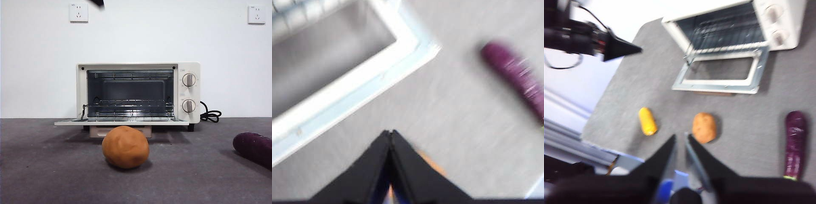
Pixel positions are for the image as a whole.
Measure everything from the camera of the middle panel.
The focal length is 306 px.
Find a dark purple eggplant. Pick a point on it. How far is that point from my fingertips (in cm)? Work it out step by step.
Where the fingertips would meet: at (391, 152), depth ≈ 12.3 cm
Dark purple eggplant: at (519, 85), depth ≈ 45.5 cm
Ahead = object depth - fingertip depth = 45.5 - 12.3 = 33.2 cm
Right of the fingertips ≈ 19.2 cm
Down from the fingertips ≈ -1.9 cm
Straight-line distance = √(ahead² + right² + down²) = √(33.2² + 19.2² + (-1.9)²) = 38.4 cm
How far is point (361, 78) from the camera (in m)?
0.39
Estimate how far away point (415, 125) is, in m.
0.43
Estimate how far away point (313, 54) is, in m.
0.43
